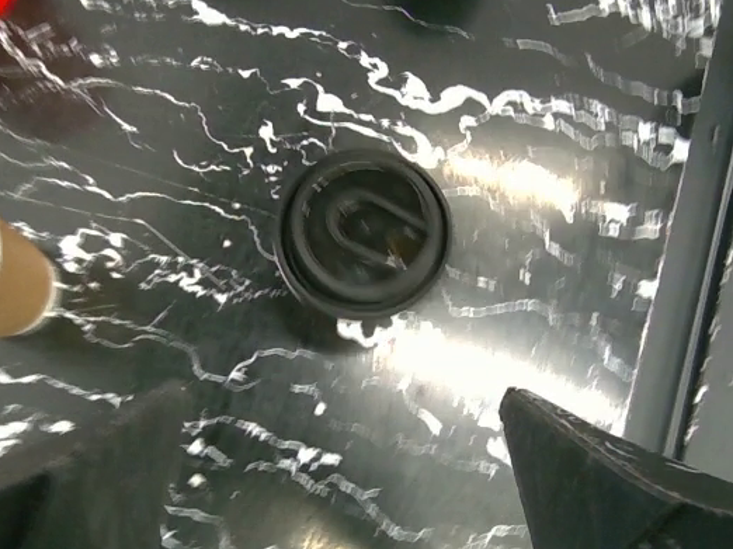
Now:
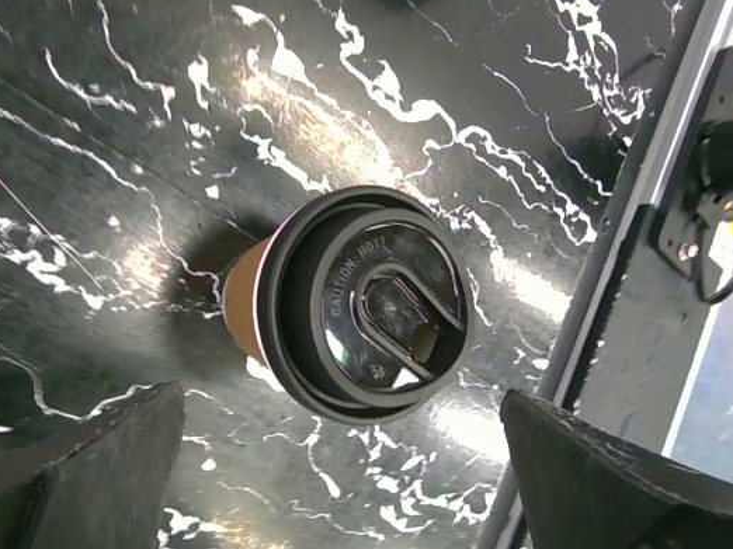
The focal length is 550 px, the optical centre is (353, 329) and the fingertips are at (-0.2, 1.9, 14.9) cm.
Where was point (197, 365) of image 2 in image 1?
[299, 333]
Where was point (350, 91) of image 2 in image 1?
[383, 105]
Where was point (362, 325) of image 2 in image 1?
[340, 241]
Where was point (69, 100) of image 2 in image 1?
[190, 175]
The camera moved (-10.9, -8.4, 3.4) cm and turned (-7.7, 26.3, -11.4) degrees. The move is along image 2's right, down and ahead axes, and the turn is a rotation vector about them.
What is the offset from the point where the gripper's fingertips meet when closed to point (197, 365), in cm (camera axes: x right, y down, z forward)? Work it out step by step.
In image 1: (299, 333)
Lens distortion: small
Without the rotation = (299, 333) rotated by (7.7, -26.3, 11.4) degrees = (19, 211)
Disparity in x = 19 − 197 = -178 px
Pixels from centre = 19 − 353 = -334 px
Depth = (focal length × move right − pixels from centre × move ahead) / disparity = (550 × (-10.9) − (-334) × 3.4) / (-178) = (-5995 − (-1135.6)) / (-178) = -4859.4 / (-178) = 27.3 cm
Right of the camera = (x − centre x) × depth / focal length = (197 − 353) × 27.3 / 550 = -7.7 cm
Down from the camera = (y − centre y) × depth / focal length = (365 − 329) × 27.3 / 550 = 1.8 cm
Offset = (right, down, depth) − fingertips = (-7.7, 1.8, 27.3) − (-0.2, 1.9, 14.9) = (-7.5, -0.1, 12.4) cm
Between the fingers? no
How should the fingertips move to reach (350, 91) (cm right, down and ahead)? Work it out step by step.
In image 1: (383, 105)
Lens distortion: small
Without the rotation = (383, 105) rotated by (7.7, -26.3, 11.4) degrees = (173, -22)
Disparity in x = 173 − 350 = -177 px
Pixels from centre = 173 − 353 = -180 px
Depth = (focal length × move right − pixels from centre × move ahead) / disparity = (550 × (-10.9) − (-180) × 3.4) / (-177) = (-5995 − (-612)) / (-177) = -5383 / (-177) = 30.4 cm
Right of the camera = (x − centre x) × depth / focal length = (350 − 353) × 30.4 / 550 = -0.2 cm
Down from the camera = (y − centre y) × depth / focal length = (91 − 329) × 30.4 / 550 = -13.2 cm
Offset = (right, down, depth) − fingertips = (-0.2, -13.2, 30.4) − (-0.2, 1.9, 14.9) = (0.0, -15.1, 15.5) cm
Between the fingers? no
